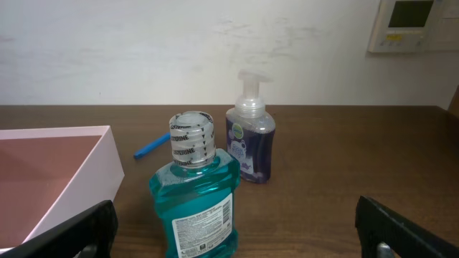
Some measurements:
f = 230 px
Question: Suppose a radar at the camera lens pinged once. Would the echo off the purple pump bottle located at x=250, y=136 arrive after the echo off the teal mouthwash bottle located at x=193, y=193?
Answer: Yes.

Question: If an ultrasonic sensor beside the lens pinged both, which echo would return last: the teal mouthwash bottle located at x=193, y=193 or the purple pump bottle located at x=250, y=136?
Answer: The purple pump bottle.

Question: A caption banner slides in from one edge of the photo. From which edge, top or bottom, must it come to cover the purple pump bottle located at x=250, y=136 before the teal mouthwash bottle located at x=193, y=193?
Answer: Top.

